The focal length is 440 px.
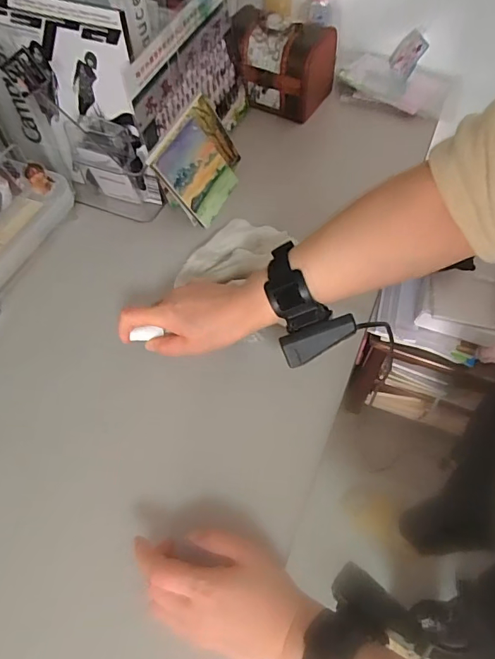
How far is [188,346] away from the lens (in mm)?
413

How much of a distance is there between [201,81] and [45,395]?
16.93 inches

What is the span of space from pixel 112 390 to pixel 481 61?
779mm

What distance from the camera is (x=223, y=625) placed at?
0.305 metres

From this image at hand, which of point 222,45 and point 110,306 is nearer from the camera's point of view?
point 110,306

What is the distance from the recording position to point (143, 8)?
496 mm

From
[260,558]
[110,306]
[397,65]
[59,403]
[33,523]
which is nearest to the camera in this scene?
[260,558]

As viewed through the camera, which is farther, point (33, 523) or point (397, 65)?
point (397, 65)

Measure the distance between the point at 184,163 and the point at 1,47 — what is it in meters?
0.205

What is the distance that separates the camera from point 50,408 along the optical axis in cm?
47.4

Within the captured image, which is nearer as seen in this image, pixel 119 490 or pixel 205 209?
pixel 119 490

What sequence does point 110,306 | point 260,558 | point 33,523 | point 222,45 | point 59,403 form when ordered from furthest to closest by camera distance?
point 222,45, point 110,306, point 59,403, point 33,523, point 260,558

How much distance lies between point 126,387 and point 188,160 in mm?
288

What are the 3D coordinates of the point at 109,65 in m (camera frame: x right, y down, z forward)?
(-0.138, -0.265, 0.467)

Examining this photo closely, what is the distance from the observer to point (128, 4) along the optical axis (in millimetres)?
480

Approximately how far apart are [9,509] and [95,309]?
229 millimetres

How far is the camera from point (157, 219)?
0.581m

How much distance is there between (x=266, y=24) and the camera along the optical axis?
631 millimetres

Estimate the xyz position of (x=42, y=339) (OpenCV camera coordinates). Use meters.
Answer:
(-0.226, 0.013, 0.505)

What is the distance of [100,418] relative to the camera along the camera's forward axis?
48.4 centimetres

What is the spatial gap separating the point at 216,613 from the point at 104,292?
0.376 meters

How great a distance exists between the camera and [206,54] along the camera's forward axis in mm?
576

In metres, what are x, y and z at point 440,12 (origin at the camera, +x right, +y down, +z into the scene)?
(0.301, -0.488, 0.686)
